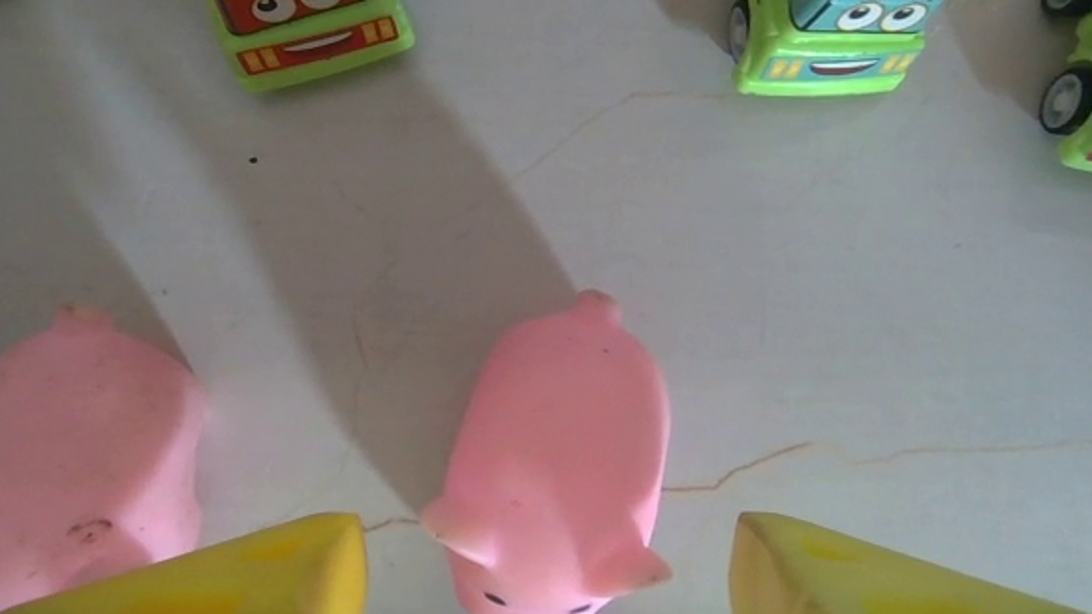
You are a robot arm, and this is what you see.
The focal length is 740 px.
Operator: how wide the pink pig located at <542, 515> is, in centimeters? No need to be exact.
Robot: 4 cm, roughly.
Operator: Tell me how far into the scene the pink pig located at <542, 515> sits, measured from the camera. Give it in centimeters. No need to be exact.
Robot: 10 cm from the camera.
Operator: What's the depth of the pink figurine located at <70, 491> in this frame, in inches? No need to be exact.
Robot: That's 4 in.
